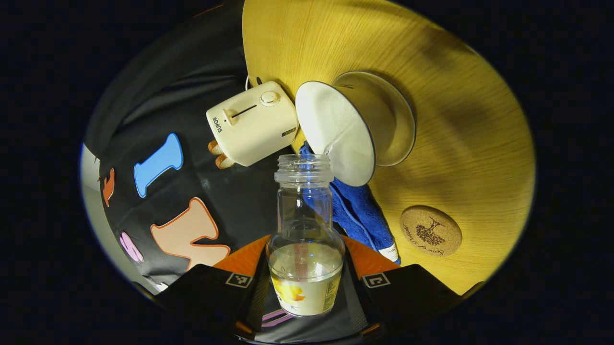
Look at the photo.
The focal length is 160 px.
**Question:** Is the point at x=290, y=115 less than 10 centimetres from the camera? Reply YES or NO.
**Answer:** NO

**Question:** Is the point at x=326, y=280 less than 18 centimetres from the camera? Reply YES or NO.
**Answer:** YES

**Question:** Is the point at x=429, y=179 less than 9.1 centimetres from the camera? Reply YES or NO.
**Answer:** NO

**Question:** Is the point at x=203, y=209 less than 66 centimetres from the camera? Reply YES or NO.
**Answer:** YES

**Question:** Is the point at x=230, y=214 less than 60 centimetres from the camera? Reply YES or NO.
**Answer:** YES

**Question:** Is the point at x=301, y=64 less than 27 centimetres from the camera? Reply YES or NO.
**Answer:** YES

